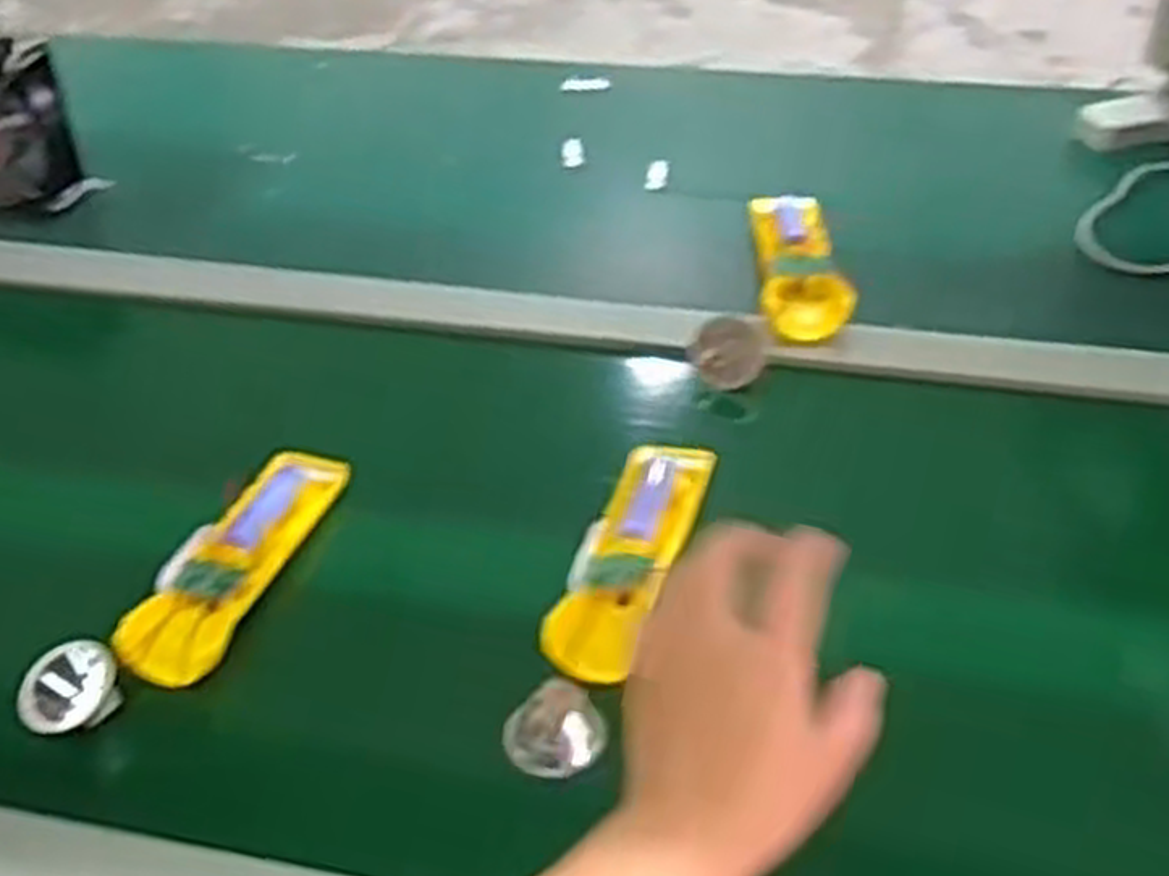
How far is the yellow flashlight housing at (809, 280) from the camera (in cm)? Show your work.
Endpoints: (796, 195), (812, 347)
True size ≈ 9.9 cm
Size in pixels = √((812 − 796)² + (347 − 195)²) = 153 px
Focal length ≈ 1260 px
Distance = focal length × true size ÷ size in pixels = 1260 × 9.9 ÷ 153 = 81.5 cm
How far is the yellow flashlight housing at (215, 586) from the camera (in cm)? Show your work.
Endpoints: (323, 457), (138, 682)
True size ≈ 15.2 cm
Size in pixels = √((323 − 138)² + (682 − 457)²) = 291 px
Distance = focal length × true size ÷ size in pixels = 1260 × 15.2 ÷ 291 = 65.8 cm
